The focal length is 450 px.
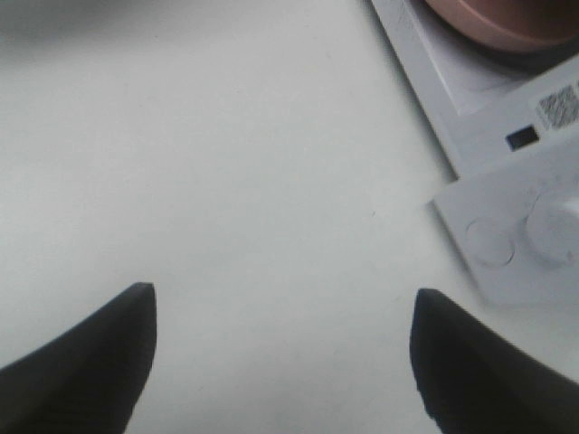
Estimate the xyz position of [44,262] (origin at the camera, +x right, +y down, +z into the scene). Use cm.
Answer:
(-13.0, 3.3, 24.1)

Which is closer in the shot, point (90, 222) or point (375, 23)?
point (90, 222)

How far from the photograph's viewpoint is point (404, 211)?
1.149 ft

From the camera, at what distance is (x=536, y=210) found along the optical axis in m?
0.255

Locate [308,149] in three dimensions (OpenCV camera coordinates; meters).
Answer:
(0.014, -0.038, 0.328)

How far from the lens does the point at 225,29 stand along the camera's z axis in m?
0.329

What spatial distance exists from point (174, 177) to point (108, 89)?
0.068 m

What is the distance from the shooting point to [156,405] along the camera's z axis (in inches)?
9.62

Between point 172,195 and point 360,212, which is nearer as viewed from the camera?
point 172,195

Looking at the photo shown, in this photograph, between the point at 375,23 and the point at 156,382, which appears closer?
the point at 156,382

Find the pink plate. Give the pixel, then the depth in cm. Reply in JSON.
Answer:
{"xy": [507, 18], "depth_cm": 36.5}

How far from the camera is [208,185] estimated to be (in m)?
0.290

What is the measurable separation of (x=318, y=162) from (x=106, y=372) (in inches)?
10.31

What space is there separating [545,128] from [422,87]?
0.361 ft

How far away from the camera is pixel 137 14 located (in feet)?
0.999

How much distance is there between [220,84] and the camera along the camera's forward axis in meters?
0.314

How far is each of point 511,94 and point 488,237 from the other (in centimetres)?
9.6

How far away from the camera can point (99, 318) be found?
9.0cm
